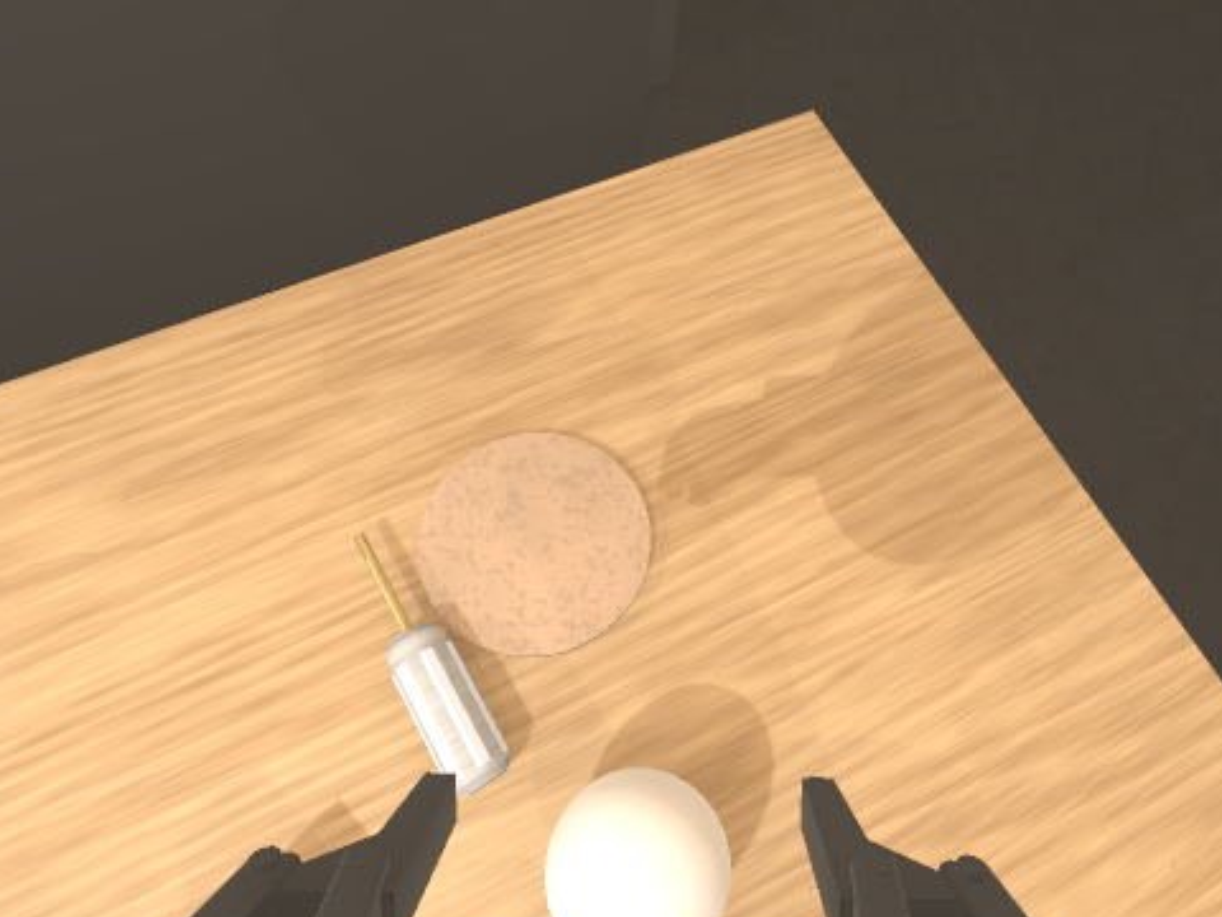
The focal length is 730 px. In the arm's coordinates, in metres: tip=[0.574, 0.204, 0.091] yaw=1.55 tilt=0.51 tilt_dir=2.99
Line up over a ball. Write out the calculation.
Ball: at (637, 862)
Spot straight below the gripper: (621, 780)
Error right in the picture ≈ 0.005 m
Error up in the picture ≈ -0.020 m
Picture right, in the arm's axes = (cos(yaw), sin(yaw)) = (cos(1.55), sin(1.55)) = (0.021, 1.000)
Picture up, in the arm's axes = (-sin(yaw), cos(yaw)) = (-1.000, 0.021)
Move = error right × picture right + error up × picture up = 0.005 × (0.021, 1.000) + (-0.020) × (-1.000, 0.021) = (0.020, 0.005) m
Target = tip + move = (0.574, 0.204) + (0.020, 0.005) = (0.594, 0.209) m
Length of the move = √(0.020² + 0.005²) = 0.021 m
Lined up before the move (within 0.02 m)? 0.021 ≥ 0.02, so no
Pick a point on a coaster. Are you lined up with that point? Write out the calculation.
Coaster: at (533, 543)
Spot straight below the gripper: (621, 780)
Error right in the picture ≈ -0.036 m
Error up in the picture ≈ 0.082 m
Picture right, in the arm's axes = (cos(yaw), sin(yaw)) = (cos(1.55), sin(1.55)) = (0.021, 1.000)
Picture up, in the arm's axes = (-sin(yaw), cos(yaw)) = (-1.000, 0.021)
Move = error right × picture right + error up × picture up = -0.036 × (0.021, 1.000) + 0.082 × (-1.000, 0.021) = (-0.083, -0.034) m
Target = tip + move = (0.574, 0.204) + (-0.083, -0.034) = (0.491, 0.170) m
Length of the move = √((-0.083)² + (-0.034)²) = 0.090 m
Lined up (within 0.02 m)? 0.090 ≥ 0.02, so no
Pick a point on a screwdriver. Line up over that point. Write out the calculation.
Screwdriver: at (441, 696)
Spot straight below the gripper: (621, 780)
Error right in the picture ≈ -0.061 m
Error up in the picture ≈ 0.024 m
Picture right, in the arm's axes = (cos(yaw), sin(yaw)) = (cos(1.55), sin(1.55)) = (0.021, 1.000)
Picture up, in the arm's axes = (-sin(yaw), cos(yaw)) = (-1.000, 0.021)
Move = error right × picture right + error up × picture up = -0.061 × (0.021, 1.000) + 0.024 × (-1.000, 0.021) = (-0.025, -0.060) m
Target = tip + move = (0.574, 0.204) + (-0.025, -0.060) = (0.549, 0.144) m
Length of the move = √((-0.025)² + (-0.060)²) = 0.065 m
Lined up before the move (within 0.02 m)? 0.065 ≥ 0.02, so no
